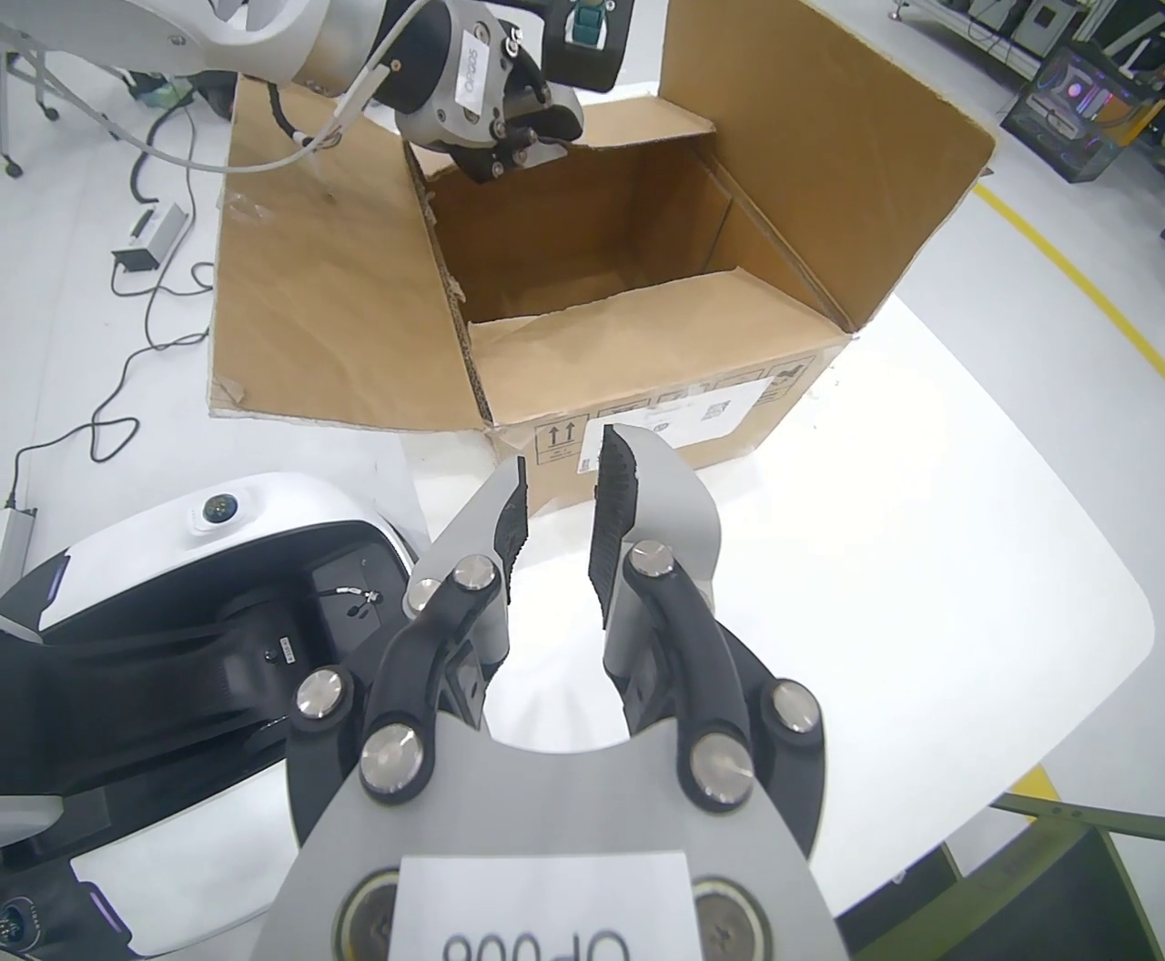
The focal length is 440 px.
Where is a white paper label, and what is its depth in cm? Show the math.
Pixel: (475, 55)
Edges: (467, 108), (477, 39)
Span in the image = √((477 − 467)² + (108 − 39)²) = 70 px
True span ≈ 3.7 cm
Depth = focal length × true span ÷ span in the image = 440 × 3.7 ÷ 70 = 23.3 cm
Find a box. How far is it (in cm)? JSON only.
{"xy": [754, 215], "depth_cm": 30.8}
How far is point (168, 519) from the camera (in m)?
0.64
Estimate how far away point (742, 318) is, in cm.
27.2
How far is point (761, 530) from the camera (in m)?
0.37
